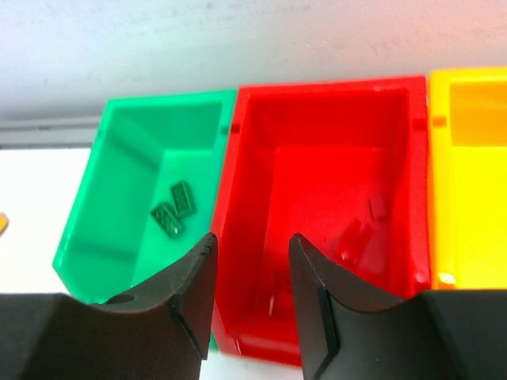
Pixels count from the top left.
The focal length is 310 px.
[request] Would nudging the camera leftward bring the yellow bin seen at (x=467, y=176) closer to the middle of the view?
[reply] no
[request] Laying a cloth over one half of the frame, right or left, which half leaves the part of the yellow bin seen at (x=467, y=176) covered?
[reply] right
